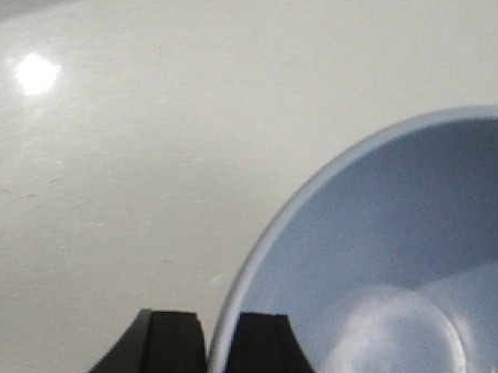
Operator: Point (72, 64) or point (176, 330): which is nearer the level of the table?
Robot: Point (72, 64) is lower.
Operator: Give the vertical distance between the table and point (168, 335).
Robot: Its height is 155 mm.
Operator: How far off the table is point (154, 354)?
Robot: Its height is 161 mm.
